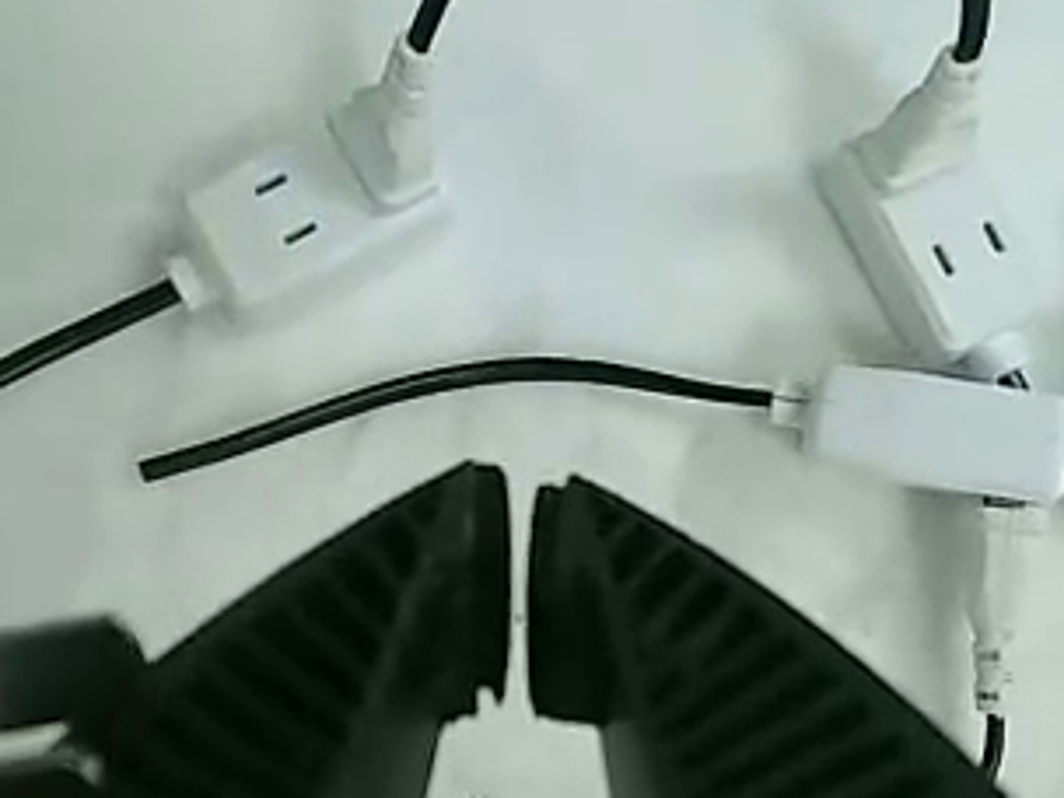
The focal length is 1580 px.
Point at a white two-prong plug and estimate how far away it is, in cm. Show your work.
Location: (330, 197)
Edge pixels: (187, 304), (429, 126)
Size in pixels = √((429 − 187)² + (304 − 126)²) = 300 px
Actual size ≈ 6.5 cm
Distance from the camera = focal length × actual size / size in pixels = 1580 × 6.5 / 300 = 34.2 cm
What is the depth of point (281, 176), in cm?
33.7
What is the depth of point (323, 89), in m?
0.358
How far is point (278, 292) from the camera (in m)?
0.330
